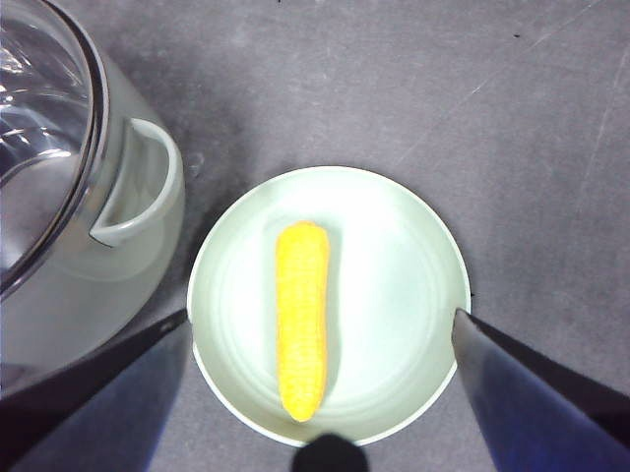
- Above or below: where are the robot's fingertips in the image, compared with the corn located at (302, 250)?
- below
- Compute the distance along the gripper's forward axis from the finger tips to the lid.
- roughly 23.5 centimetres
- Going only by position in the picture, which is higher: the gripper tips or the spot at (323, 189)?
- the spot at (323, 189)
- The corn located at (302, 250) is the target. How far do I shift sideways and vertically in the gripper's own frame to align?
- left by 1.4 centimetres, down by 5.1 centimetres
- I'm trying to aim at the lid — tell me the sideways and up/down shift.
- left by 20.6 centimetres, up by 6.1 centimetres
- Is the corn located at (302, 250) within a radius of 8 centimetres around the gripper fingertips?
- nope
